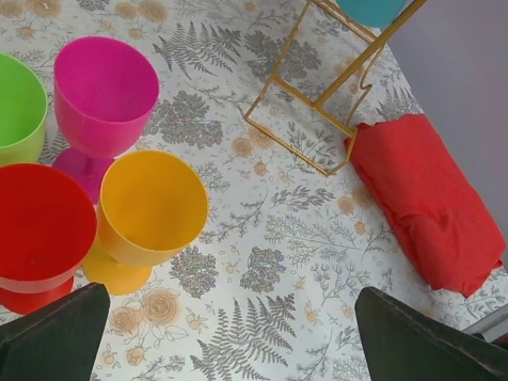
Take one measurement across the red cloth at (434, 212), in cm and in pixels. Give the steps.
Real size ≈ 30.5 cm
Edge pixels: (382, 123), (478, 287)
Apparent size = √((478 - 382)² + (287 - 123)²) = 190 px
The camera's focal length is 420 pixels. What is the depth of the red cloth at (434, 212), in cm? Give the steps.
Depth = focal length × real size / apparent size = 420 × 30.5 / 190 = 67.4 cm
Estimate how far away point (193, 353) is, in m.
0.451
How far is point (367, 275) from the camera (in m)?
0.587
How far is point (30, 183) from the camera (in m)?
0.286
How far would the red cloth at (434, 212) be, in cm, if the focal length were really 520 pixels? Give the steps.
Depth = focal length × real size / apparent size = 520 × 30.5 / 190 = 83.5 cm
